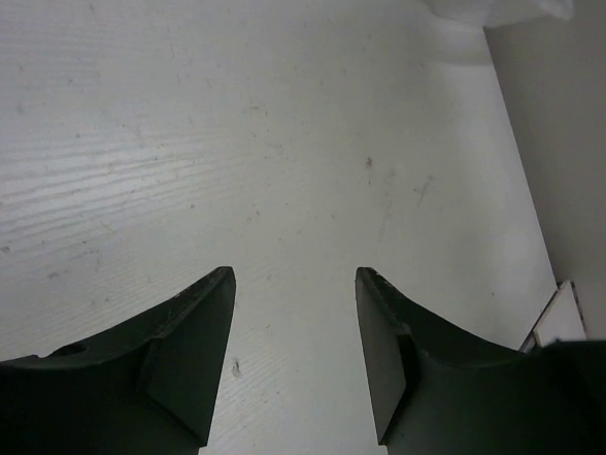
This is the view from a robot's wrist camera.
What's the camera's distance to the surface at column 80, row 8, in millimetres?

200

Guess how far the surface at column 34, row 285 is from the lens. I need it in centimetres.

16.7

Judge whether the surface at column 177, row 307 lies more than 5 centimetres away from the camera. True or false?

true

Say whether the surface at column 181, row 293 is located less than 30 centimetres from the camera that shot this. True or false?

true

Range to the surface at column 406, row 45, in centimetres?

42.2

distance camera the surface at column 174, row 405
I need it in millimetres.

87

